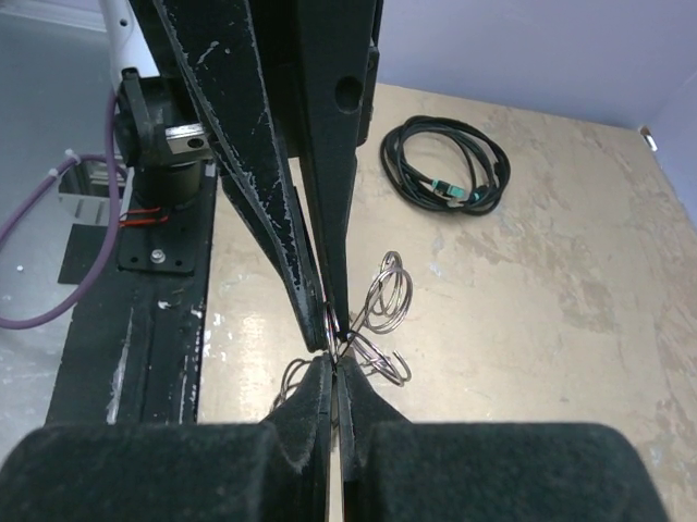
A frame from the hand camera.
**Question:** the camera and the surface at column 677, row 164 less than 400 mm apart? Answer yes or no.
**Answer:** no

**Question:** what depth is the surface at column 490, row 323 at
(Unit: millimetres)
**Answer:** The depth is 525 mm.

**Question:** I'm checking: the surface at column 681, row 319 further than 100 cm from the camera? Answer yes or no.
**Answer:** no

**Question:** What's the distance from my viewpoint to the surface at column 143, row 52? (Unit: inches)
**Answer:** Roughly 14.6 in.

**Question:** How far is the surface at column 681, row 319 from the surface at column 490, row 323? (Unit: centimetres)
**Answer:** Just about 28.4 cm.

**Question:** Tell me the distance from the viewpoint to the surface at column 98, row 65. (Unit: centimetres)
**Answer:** I'd say 57.3 cm.

